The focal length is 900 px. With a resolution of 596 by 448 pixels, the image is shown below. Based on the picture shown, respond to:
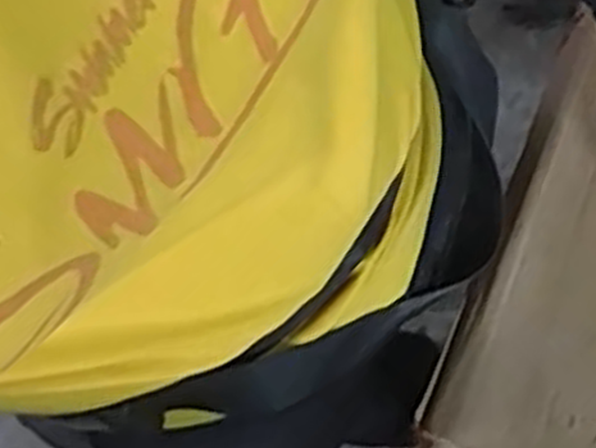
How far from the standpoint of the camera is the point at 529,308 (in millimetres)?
543

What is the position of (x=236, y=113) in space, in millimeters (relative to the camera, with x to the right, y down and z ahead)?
(-15, -31, 262)

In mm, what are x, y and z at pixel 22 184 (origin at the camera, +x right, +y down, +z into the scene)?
(-55, -9, 215)

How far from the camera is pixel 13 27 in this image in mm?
201

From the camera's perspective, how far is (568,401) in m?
0.526

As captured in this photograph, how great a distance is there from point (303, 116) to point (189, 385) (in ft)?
0.544

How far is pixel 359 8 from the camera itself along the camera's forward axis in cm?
29.0

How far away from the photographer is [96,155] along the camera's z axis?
0.745 feet

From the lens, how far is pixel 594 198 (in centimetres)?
54.6

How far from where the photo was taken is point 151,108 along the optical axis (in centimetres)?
23.4

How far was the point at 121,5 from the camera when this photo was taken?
0.219m

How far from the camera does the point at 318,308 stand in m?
0.417

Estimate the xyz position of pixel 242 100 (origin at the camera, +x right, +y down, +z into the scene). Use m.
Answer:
(-0.013, -0.034, 0.260)
